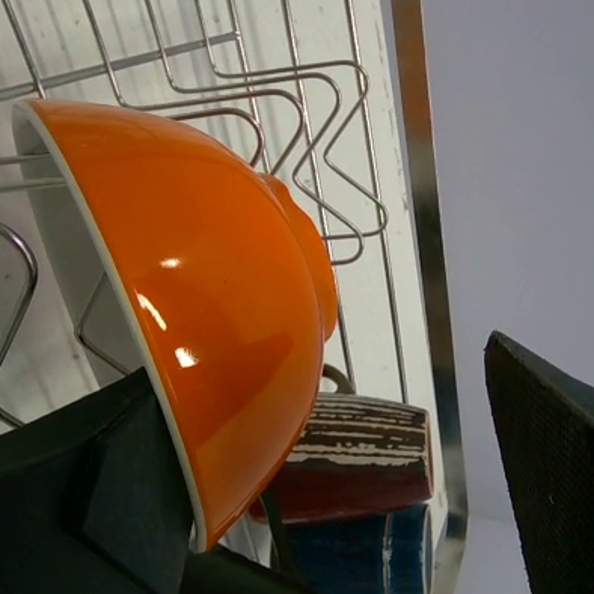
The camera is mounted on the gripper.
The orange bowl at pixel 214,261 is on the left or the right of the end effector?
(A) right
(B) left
(B) left
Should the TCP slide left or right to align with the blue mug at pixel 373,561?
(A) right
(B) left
(A) right
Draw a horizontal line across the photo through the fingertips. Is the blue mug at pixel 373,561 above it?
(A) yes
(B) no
(B) no
